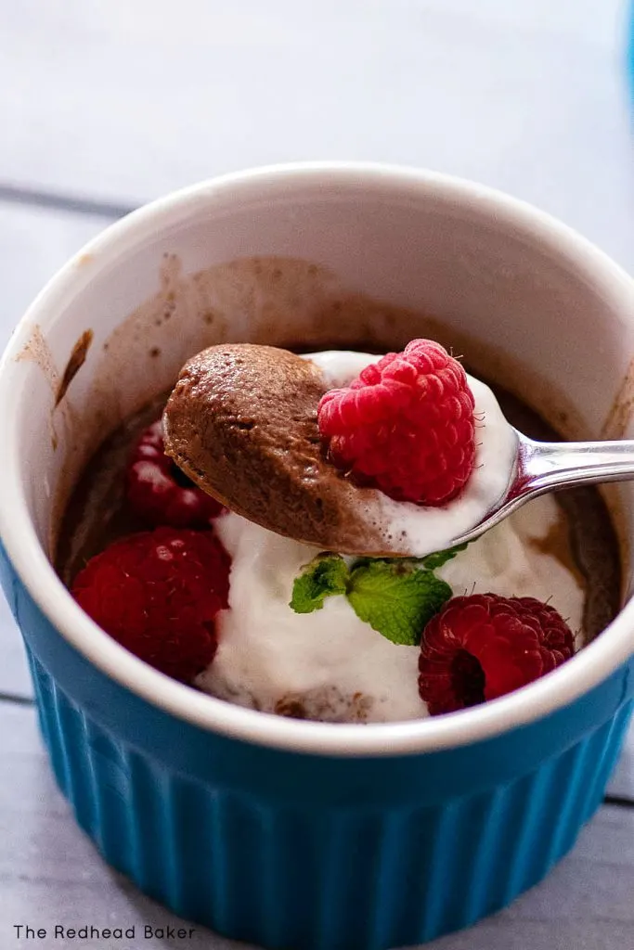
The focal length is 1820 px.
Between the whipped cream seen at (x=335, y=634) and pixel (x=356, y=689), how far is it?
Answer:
It comes to 0.8 cm.
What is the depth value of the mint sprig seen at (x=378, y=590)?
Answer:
It's about 23.5 cm away.
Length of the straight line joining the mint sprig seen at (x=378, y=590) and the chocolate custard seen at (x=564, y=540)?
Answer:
Looks like 3.5 cm.
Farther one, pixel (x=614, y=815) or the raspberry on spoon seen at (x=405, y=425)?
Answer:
The farther one is pixel (x=614, y=815).
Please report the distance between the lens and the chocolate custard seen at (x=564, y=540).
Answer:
About 25.7 cm from the camera.
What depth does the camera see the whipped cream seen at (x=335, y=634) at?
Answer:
It's roughly 23.9 cm from the lens.
